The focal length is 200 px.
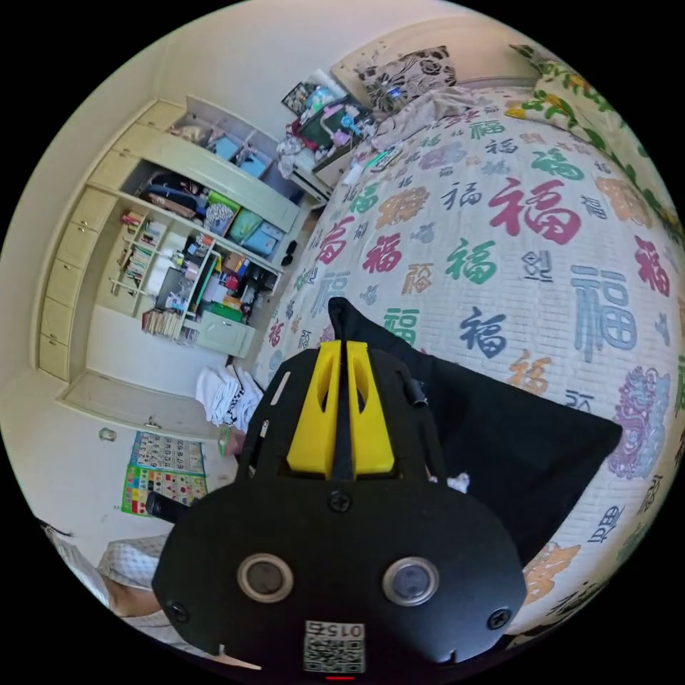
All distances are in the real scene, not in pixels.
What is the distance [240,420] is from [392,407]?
0.673 meters

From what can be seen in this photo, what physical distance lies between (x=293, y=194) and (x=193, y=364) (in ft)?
7.956

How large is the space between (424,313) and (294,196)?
8.615ft

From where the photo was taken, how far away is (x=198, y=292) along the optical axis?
1.645 meters

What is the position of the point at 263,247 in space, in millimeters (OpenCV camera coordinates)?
(-891, -1126, 1988)

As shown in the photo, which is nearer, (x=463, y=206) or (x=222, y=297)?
(x=463, y=206)

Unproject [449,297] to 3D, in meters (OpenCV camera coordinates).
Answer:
(0.183, -0.086, 0.312)

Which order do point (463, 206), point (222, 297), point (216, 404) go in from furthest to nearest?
point (222, 297)
point (216, 404)
point (463, 206)

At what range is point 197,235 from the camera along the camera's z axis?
151.5 cm

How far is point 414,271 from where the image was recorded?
381mm

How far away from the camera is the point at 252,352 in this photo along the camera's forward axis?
207.3cm

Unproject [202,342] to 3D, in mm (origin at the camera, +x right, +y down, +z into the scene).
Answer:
(-1461, -50, 1782)

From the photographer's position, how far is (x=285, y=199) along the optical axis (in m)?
1.857

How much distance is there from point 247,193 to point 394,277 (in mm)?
2129

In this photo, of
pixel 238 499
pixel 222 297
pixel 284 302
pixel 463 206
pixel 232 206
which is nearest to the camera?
pixel 238 499

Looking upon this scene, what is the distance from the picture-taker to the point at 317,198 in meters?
1.574

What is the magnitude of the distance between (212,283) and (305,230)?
1.169m

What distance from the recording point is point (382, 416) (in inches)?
2.89

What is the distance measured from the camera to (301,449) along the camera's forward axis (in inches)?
2.46

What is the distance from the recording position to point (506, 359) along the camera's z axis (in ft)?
0.742

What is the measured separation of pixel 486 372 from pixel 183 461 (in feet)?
6.522

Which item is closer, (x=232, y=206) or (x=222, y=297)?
(x=232, y=206)

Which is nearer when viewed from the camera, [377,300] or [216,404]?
[377,300]
